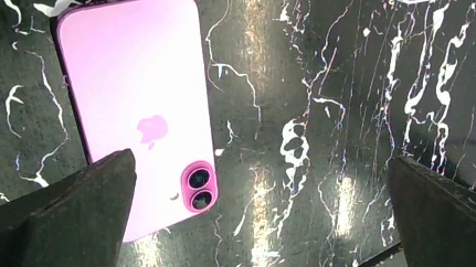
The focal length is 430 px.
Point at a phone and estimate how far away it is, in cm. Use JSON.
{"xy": [130, 53], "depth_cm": 21.9}
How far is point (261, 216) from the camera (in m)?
0.332
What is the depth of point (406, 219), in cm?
12.8
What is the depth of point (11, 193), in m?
0.220
